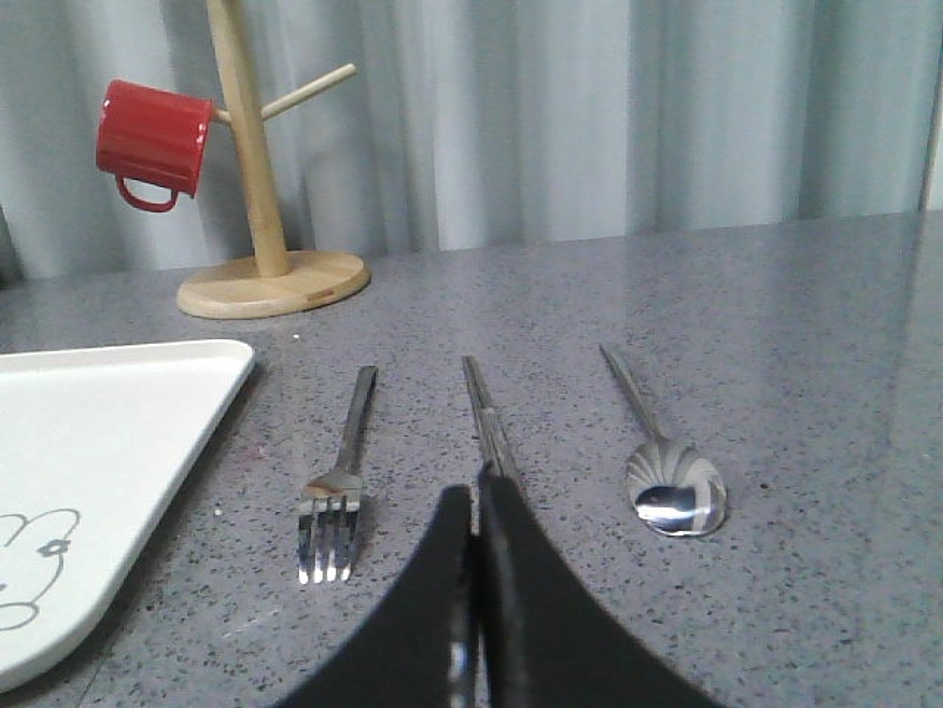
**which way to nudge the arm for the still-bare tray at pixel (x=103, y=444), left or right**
Left for the still-bare tray at pixel (x=103, y=444).

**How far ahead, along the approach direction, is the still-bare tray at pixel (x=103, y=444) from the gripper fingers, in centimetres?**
About 22.1 cm.

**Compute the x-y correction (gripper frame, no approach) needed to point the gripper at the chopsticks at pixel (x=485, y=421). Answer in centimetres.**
It's 0.5 cm right and 9.4 cm down.

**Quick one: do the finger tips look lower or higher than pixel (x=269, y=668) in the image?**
In the image, the finger tips appear higher than pixel (x=269, y=668).

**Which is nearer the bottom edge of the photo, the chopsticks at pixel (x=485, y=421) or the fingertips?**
The fingertips are nearer the bottom of the photo than the chopsticks at pixel (x=485, y=421).

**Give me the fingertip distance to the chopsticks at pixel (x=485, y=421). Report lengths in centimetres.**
Estimated at 24.2 cm.

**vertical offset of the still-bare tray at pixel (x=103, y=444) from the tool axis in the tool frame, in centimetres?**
The gripper should go 10.6 cm down.

